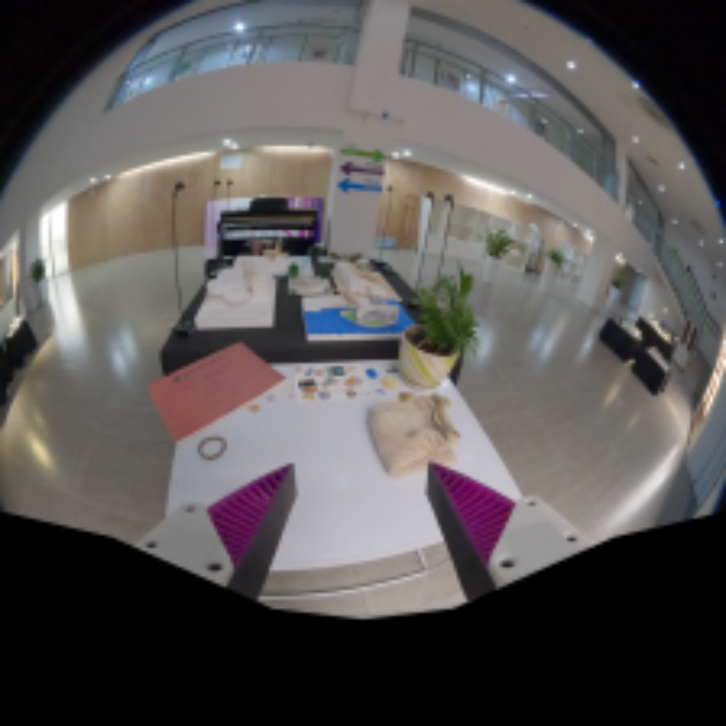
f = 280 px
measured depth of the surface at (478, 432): 0.74 m
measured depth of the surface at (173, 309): 2.67 m
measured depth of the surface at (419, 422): 0.69 m
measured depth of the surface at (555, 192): 3.54 m
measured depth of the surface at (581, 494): 1.38 m
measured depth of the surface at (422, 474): 0.61 m
